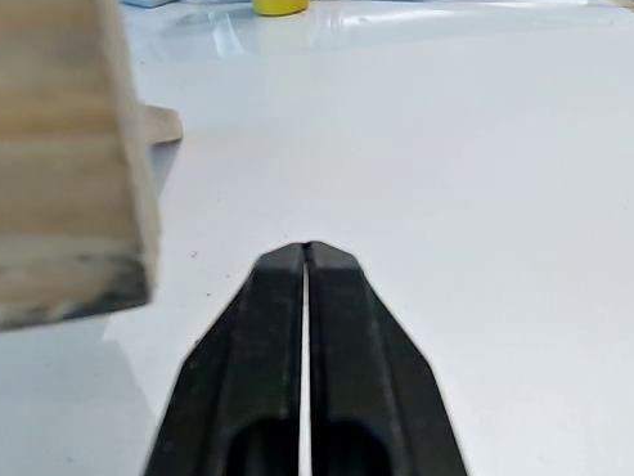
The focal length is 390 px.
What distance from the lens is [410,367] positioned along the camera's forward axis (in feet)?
0.210

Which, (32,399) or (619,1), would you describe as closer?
(32,399)

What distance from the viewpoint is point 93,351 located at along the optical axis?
15.0 centimetres

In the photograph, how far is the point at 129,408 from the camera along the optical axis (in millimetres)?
133

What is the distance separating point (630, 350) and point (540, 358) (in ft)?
0.102

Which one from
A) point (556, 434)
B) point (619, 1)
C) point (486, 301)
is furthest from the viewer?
point (619, 1)

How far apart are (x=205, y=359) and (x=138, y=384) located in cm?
9.4

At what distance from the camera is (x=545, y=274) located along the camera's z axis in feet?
0.544

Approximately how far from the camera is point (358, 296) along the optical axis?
7.3 cm

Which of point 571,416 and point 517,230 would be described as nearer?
point 571,416

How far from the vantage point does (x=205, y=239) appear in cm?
19.2

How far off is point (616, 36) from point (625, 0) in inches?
4.80

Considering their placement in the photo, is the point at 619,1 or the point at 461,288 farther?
the point at 619,1

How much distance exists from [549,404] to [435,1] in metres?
0.460

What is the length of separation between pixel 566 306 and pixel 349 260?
0.115 m

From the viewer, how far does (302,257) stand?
0.088m

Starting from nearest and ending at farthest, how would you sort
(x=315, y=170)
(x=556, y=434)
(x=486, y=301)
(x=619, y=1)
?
(x=556, y=434) → (x=486, y=301) → (x=315, y=170) → (x=619, y=1)

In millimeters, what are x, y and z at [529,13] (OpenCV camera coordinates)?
(208, -221, 398)

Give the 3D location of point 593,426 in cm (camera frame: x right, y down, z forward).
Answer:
(8.4, 5.7, 12.3)

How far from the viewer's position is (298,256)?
0.087 metres

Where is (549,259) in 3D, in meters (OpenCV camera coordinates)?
(0.098, 0.009, 0.171)

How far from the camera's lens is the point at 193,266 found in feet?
0.586

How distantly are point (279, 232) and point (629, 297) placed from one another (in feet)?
0.476
